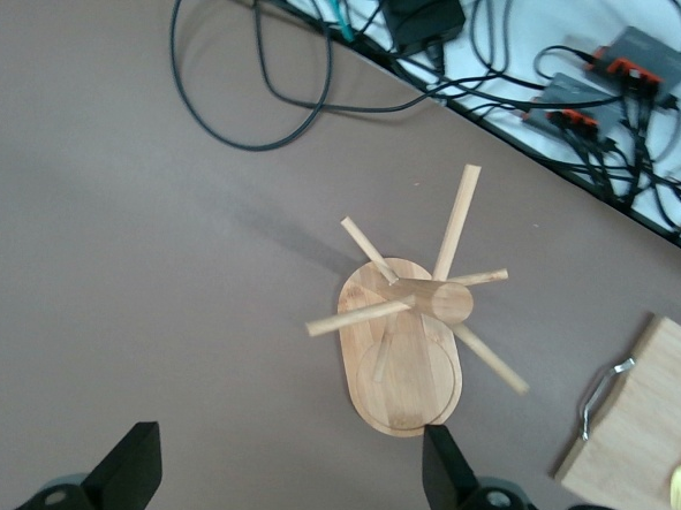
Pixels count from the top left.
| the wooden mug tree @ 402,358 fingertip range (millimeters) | 394 |
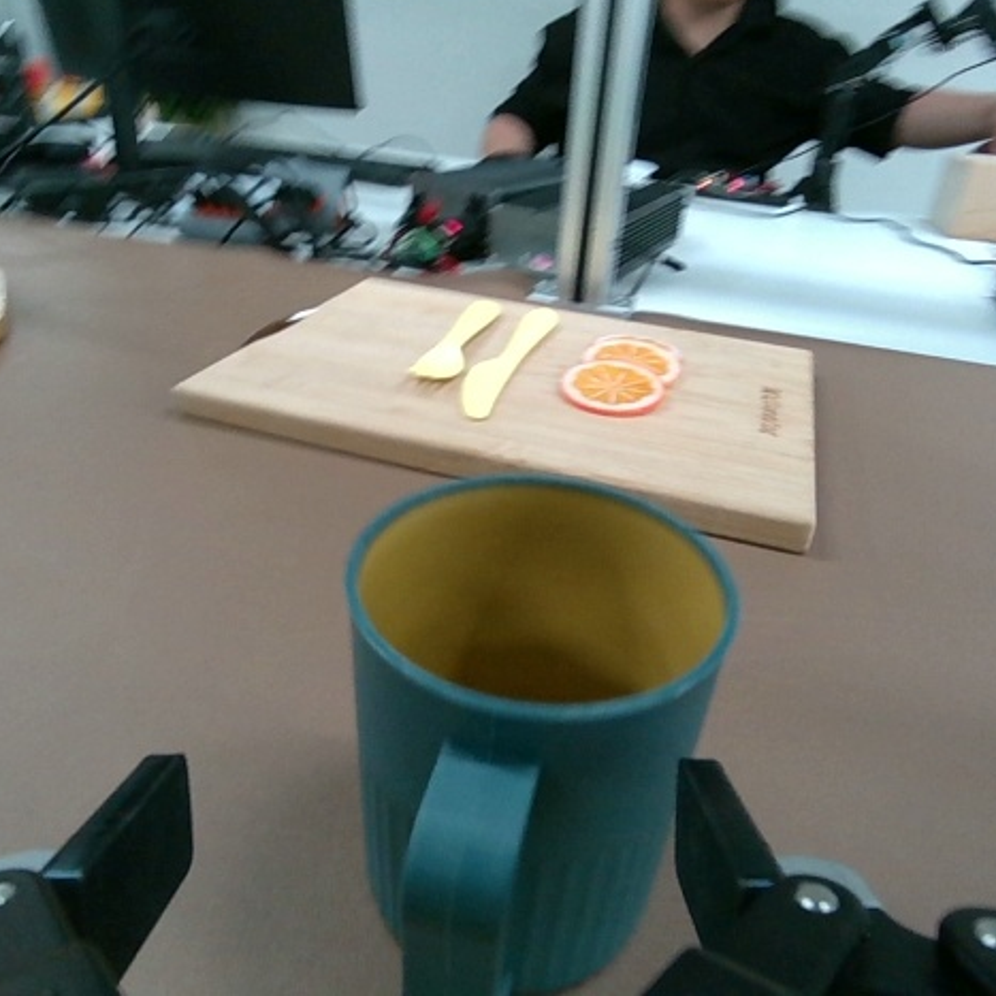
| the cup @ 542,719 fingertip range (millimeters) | 37 |
